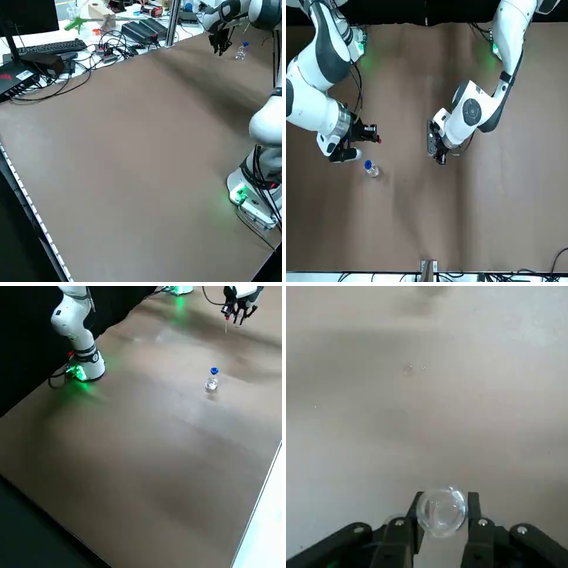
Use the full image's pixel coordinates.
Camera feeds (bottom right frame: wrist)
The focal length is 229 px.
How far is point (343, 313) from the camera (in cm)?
34.1
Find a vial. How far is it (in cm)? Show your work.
Position in the image: (441, 508)
Opposite edges: (438, 489), (445, 537)
Size in the image = √((445 - 438)² + (537 - 489)²) = 49 px
Physical size ≈ 2.8 cm
Depth = focal length · physical size / size in the image = 229 · 2.8 / 49 = 13.1 cm
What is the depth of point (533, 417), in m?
0.312
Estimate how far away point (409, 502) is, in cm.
29.4
